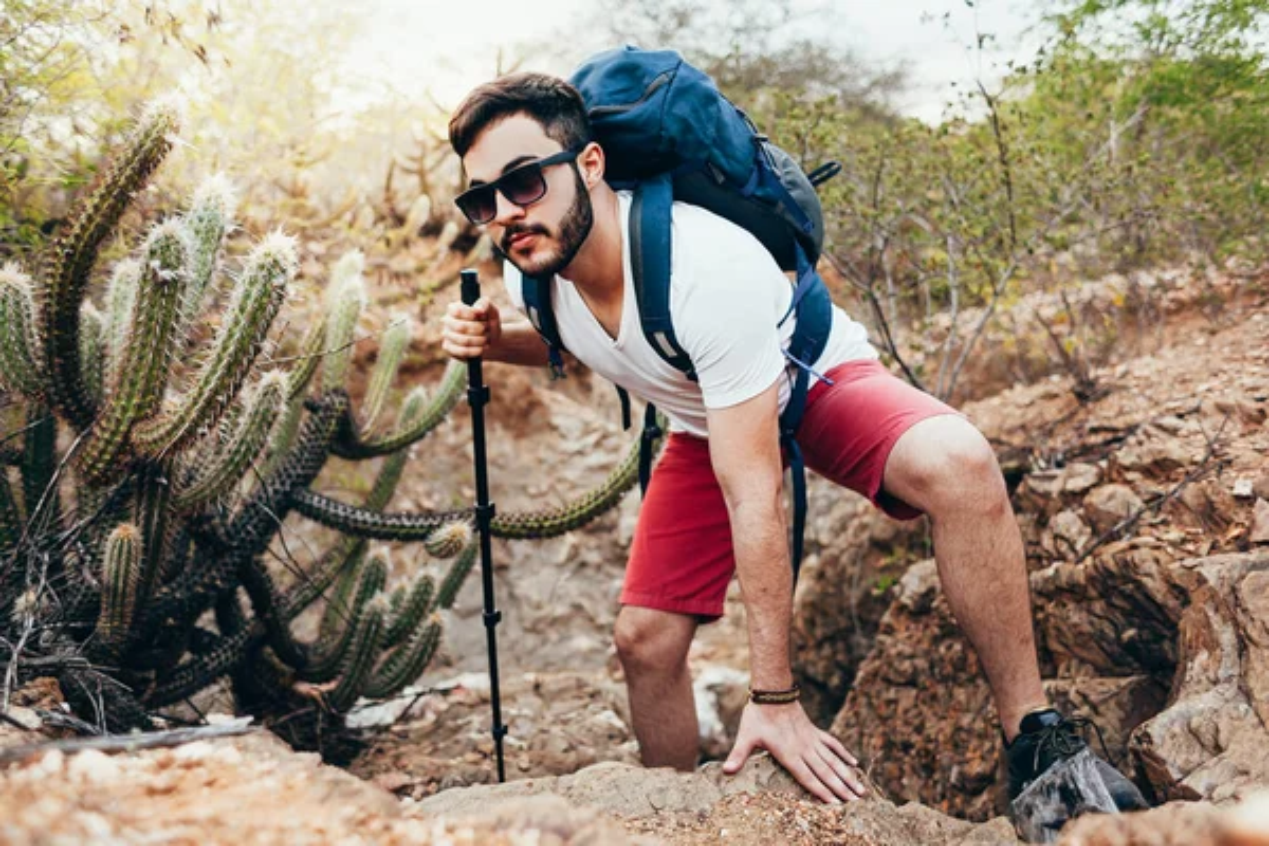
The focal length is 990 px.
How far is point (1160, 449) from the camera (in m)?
3.965
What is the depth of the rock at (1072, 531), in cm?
401.2
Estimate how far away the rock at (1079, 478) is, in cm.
418.4
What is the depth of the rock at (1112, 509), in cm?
389.3
